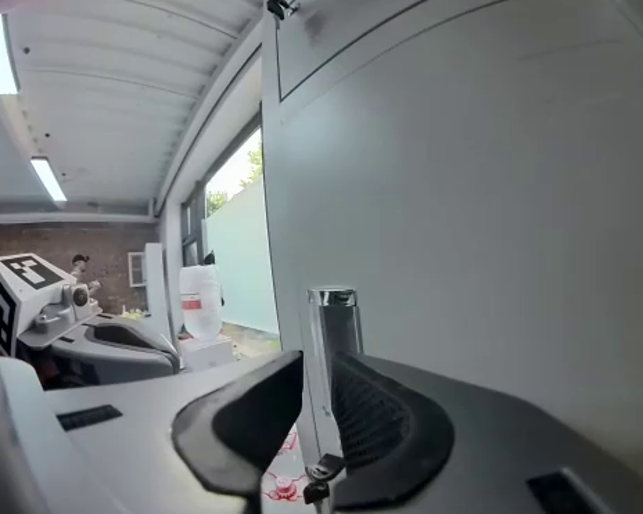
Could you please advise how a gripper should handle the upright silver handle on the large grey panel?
Close the jaws gently around its upright part and get a secure grip before moving it slowly, without forcing it.
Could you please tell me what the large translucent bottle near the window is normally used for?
A large bottle like that is normally used for storing and dispensing water.
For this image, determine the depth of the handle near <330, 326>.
14.3 centimeters
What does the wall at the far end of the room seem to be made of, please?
It seems to be made of brick.
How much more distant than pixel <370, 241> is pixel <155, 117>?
142.3 centimeters
